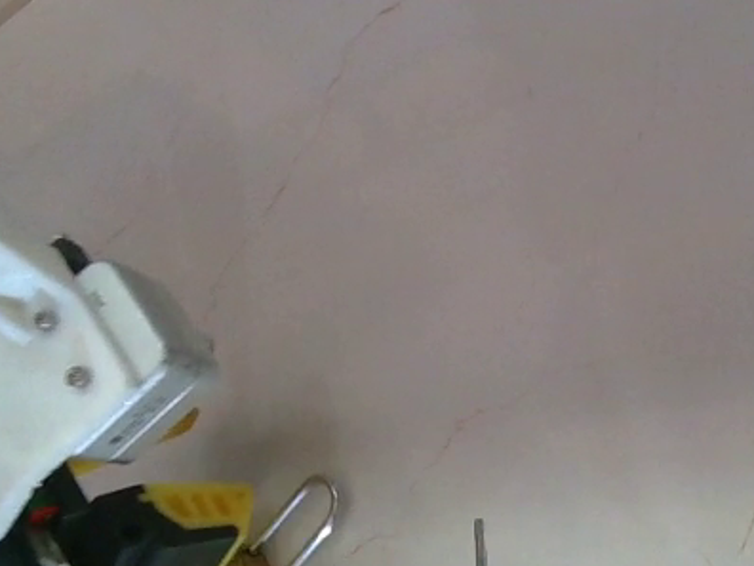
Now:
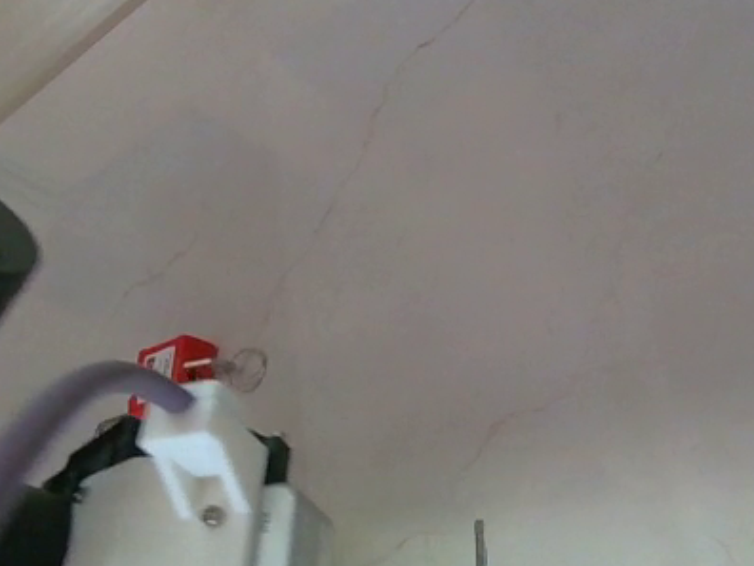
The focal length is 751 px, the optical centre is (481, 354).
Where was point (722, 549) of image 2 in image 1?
[704, 562]
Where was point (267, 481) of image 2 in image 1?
moved
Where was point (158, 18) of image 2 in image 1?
out of view
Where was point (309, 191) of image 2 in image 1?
[261, 165]
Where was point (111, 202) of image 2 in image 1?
[48, 172]
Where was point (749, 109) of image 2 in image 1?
[737, 88]
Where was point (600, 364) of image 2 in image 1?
[574, 359]
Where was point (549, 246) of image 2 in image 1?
[520, 230]
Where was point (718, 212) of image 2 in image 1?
[703, 198]
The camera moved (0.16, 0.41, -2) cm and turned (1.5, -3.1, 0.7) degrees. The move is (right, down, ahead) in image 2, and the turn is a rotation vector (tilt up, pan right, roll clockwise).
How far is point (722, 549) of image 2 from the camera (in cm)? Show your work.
Match in image 1: (704, 562)
Lens distortion: small
Corrected for the turn = (704, 562) rotated by (-1.5, 3.1, -0.7) degrees = (754, 584)
Parallax in y = 584 - 549 = 35 px
Pixels from centre = 584 - 354 = 230 px
Depth = (focal length * move down - pixels from centre * move ahead) / parallax = (751 * 0.41 - 230 * (-2)) / 35 = (307.91 - (-460)) / 35 = 767.91 / 35 = 21.9 cm
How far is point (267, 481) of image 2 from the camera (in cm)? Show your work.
Match in image 1: it moved, so can't triangulate
Estimated depth ~ 19.5 cm
